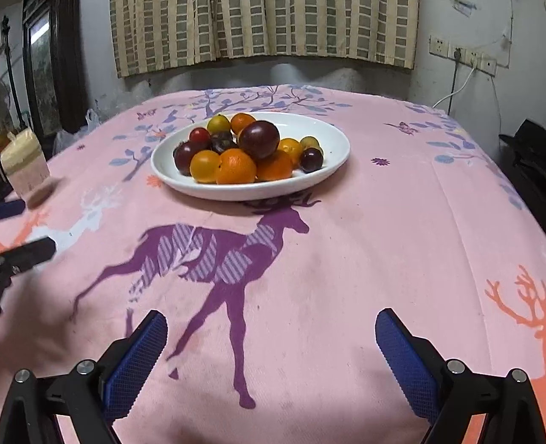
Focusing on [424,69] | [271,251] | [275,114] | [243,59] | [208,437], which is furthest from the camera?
[243,59]

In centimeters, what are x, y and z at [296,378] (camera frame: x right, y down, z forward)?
(1.4, 9.1, 13.2)

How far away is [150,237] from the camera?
0.233m

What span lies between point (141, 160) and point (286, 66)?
894 millimetres

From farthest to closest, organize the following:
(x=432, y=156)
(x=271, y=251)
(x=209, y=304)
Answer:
(x=432, y=156)
(x=271, y=251)
(x=209, y=304)

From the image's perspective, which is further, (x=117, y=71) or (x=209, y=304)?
(x=117, y=71)

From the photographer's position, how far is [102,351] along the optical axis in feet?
0.466

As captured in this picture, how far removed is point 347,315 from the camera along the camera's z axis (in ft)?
0.538

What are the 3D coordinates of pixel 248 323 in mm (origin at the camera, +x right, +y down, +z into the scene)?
(-16, 67, 164)

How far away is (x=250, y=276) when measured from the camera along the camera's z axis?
19.4 centimetres

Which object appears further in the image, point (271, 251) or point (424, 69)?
point (424, 69)

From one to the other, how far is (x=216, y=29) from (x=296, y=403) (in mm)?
1175

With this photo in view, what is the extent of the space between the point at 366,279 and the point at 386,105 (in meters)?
0.546

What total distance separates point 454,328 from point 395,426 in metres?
0.084

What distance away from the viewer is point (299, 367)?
13.8 centimetres

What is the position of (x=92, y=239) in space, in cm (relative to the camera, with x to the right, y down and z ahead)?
(-19.9, 1.6, 23.9)

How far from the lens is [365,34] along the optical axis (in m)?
0.717

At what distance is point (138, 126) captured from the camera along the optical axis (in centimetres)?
51.8

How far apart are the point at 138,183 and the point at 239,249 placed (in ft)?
0.638

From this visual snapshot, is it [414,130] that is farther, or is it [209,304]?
[414,130]

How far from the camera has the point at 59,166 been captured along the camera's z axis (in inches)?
16.10

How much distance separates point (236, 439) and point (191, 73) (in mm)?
1365

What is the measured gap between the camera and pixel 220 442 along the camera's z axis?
3.99 inches
